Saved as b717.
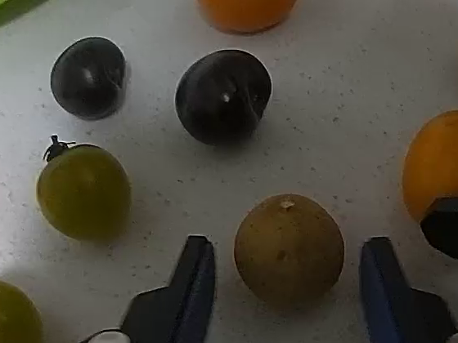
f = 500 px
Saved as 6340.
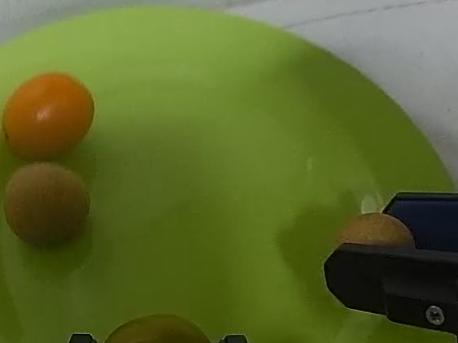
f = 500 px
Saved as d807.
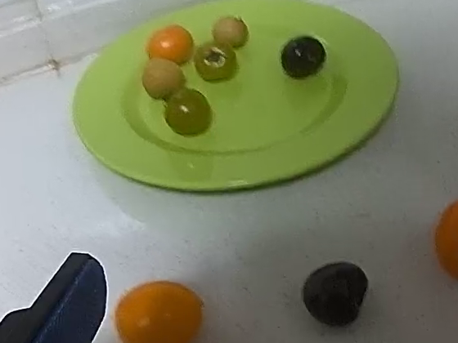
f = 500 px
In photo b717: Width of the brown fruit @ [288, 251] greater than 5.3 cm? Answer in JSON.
{"estimate": false}

